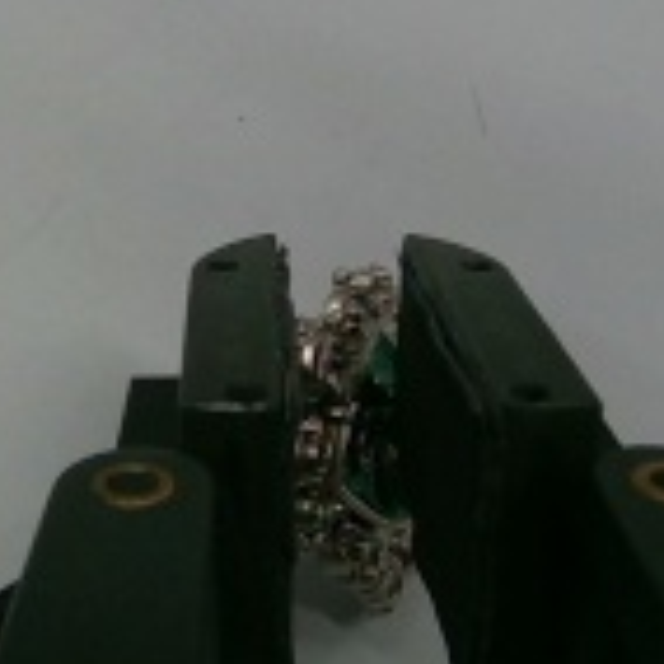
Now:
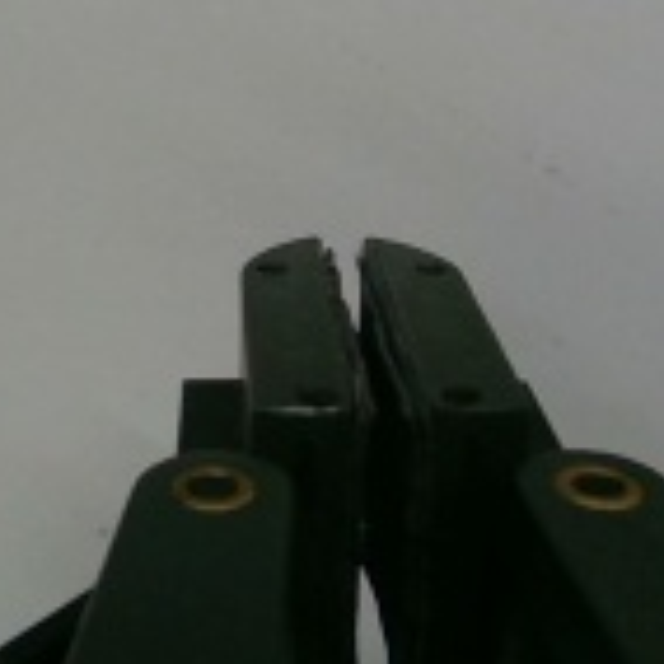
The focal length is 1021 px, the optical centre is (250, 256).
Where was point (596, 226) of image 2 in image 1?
out of view
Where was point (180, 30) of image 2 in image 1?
out of view
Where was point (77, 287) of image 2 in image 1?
out of view
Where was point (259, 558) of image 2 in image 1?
on the gripper
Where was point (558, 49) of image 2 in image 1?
out of view
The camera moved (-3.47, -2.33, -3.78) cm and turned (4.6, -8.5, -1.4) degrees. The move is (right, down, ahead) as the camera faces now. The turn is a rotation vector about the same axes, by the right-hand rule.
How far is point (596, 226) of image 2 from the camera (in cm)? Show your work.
Same point in image 1: out of view, so can't triangulate
Depth ≈ 20.5 cm
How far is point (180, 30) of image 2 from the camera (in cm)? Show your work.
Same point in image 1: out of view, so can't triangulate
Depth ≈ 22.8 cm
